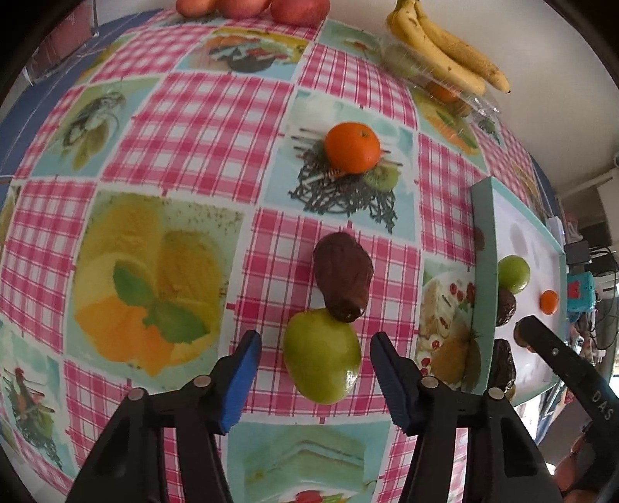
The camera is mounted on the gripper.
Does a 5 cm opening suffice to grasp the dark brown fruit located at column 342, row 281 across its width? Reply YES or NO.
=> YES
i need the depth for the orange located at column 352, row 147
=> 13 cm
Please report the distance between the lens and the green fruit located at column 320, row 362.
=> 10 cm
